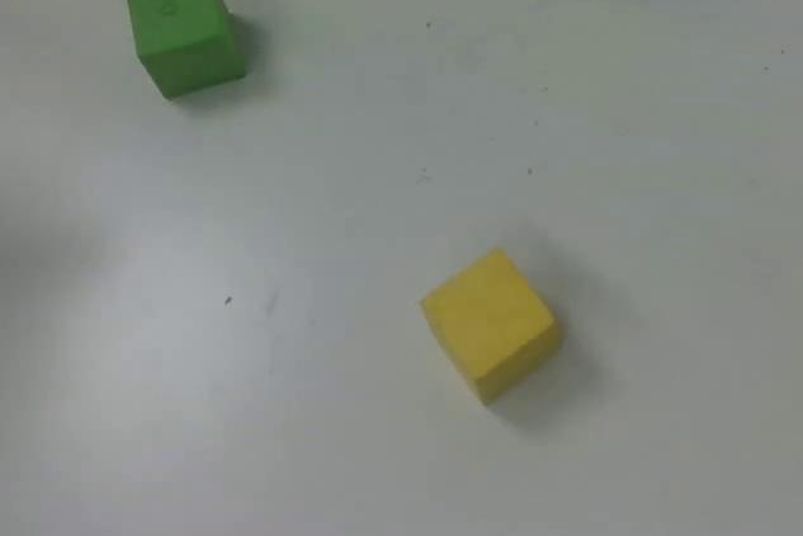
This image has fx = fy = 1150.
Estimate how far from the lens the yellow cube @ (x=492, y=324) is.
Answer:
Approx. 39.8 cm.
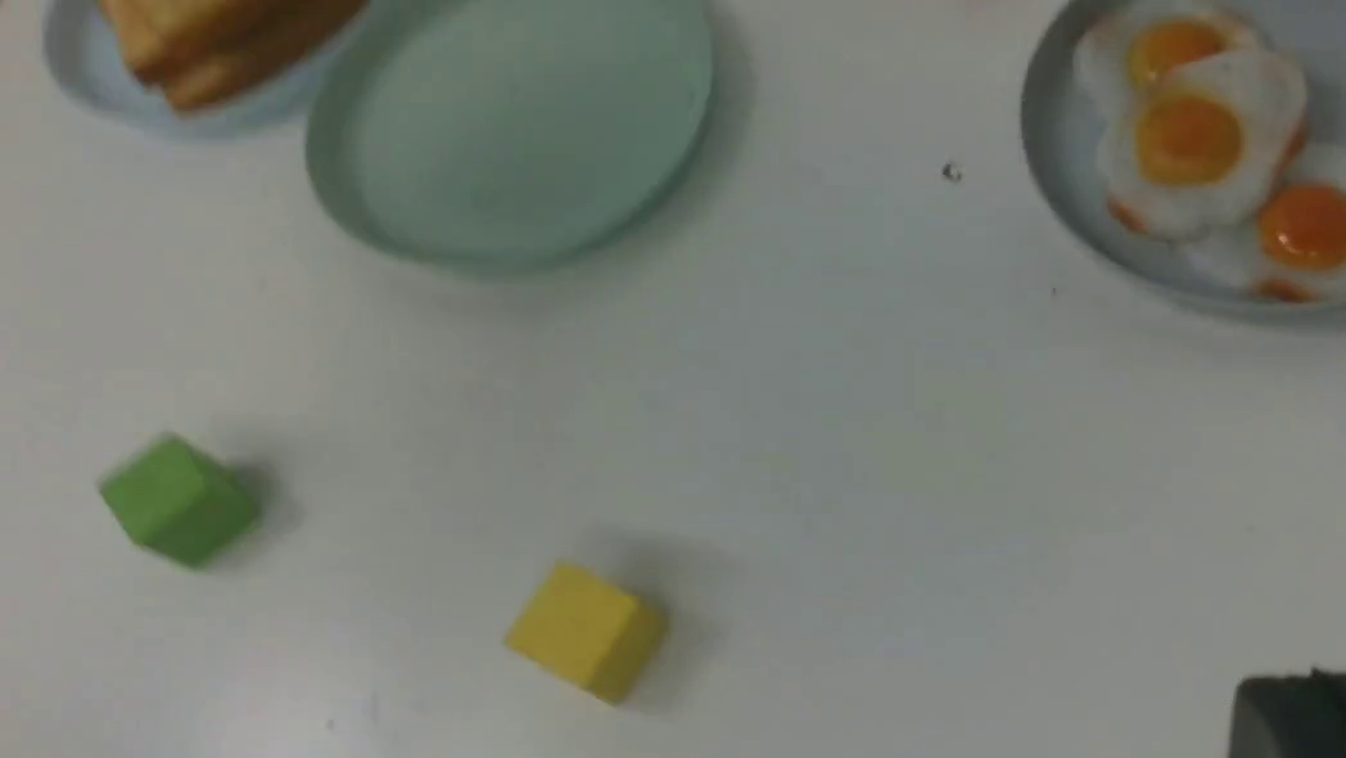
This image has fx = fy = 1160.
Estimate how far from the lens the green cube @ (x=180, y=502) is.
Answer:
Approx. 43.4 cm.
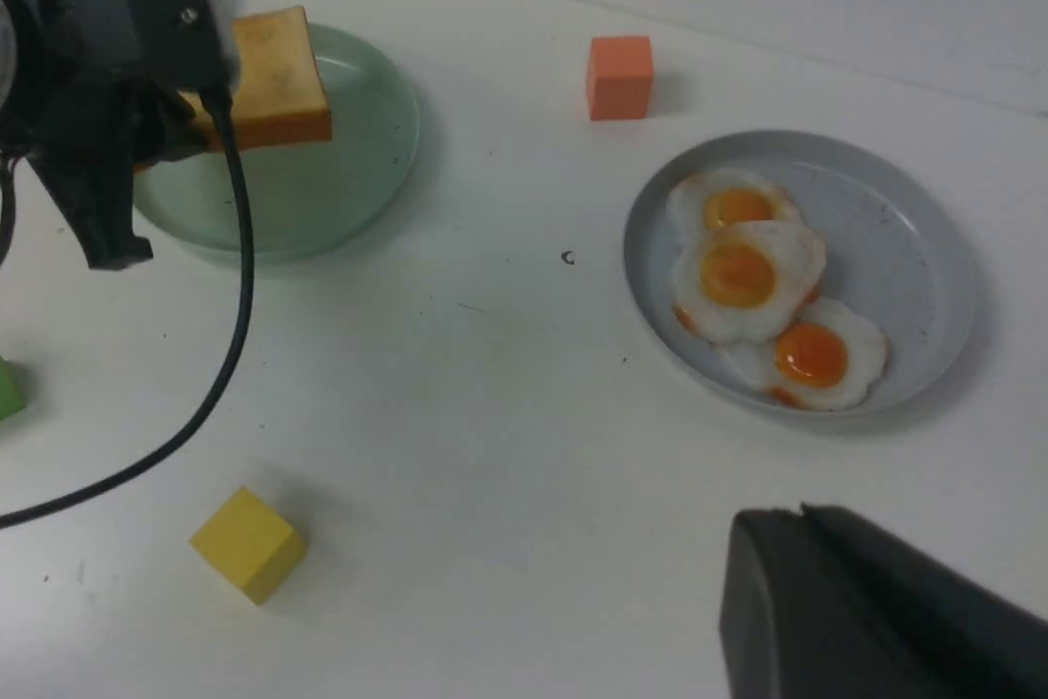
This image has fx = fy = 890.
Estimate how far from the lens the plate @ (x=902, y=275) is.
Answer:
Approx. 50.4 cm.
